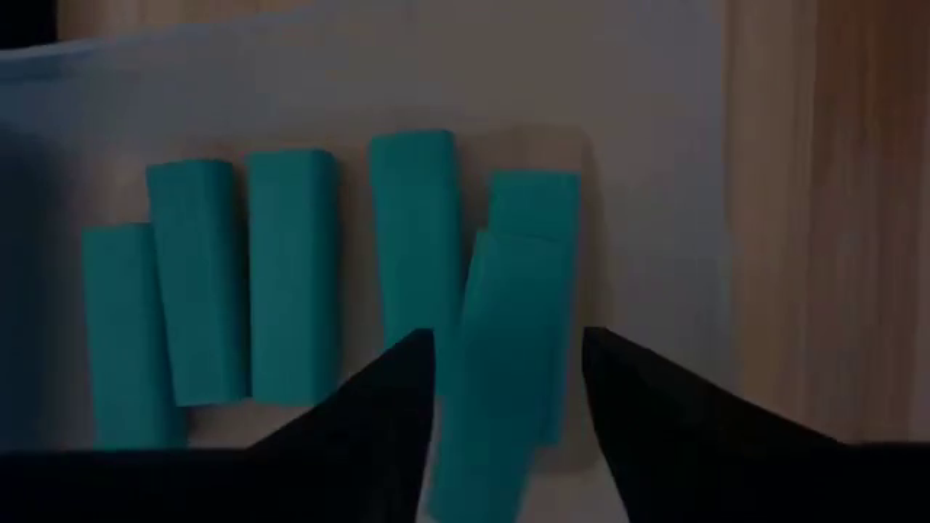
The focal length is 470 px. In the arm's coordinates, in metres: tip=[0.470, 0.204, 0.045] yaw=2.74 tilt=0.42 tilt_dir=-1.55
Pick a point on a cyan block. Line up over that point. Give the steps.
Cyan block: at (500, 362)
Where the gripper would land: (516, 341)
Offset right in the picture: about -0.004 m
Offset up in the picture: about -0.005 m
Picture right, in the arm's axes = (cos(yaw), sin(yaw)) = (cos(2.74), sin(2.74)) = (-0.920, 0.391)
Picture up, in the arm's axes = (-sin(yaw), cos(yaw)) = (-0.391, -0.920)
Move = offset right * picture right + offset up * picture up = -0.004 * (-0.920, 0.391) + (-0.005) * (-0.391, -0.920) = (0.006, 0.003) m
New position = tip + move = (0.470, 0.204) + (0.006, 0.003) = (0.476, 0.207) m
Length of the move = sqrt(0.006^2 + 0.003^2) = 0.007 m
Lined up before moving (within 0.02 m)? 0.007 < 0.02, so yes
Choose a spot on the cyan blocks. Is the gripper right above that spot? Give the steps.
Cyan blocks: at (291, 276)
Where the gripper would land: (516, 341)
Offset right in the picture: about -0.065 m
Offset up in the picture: about 0.018 m
Picture right, in the arm's axes = (cos(yaw), sin(yaw)) = (cos(2.74), sin(2.74)) = (-0.920, 0.391)
Picture up, in the arm's axes = (-sin(yaw), cos(yaw)) = (-0.391, -0.920)
Move = offset right * picture right + offset up * picture up = -0.065 * (-0.920, 0.391) + 0.018 * (-0.391, -0.920) = (0.053, -0.042) m
New position = tip + move = (0.470, 0.204) + (0.053, -0.042) = (0.523, 0.162) m
Length of the move = sqrt(0.053^2 + (-0.042)^2) = 0.068 m
Lined up (within 0.02 m)? 0.068 >= 0.02, so no
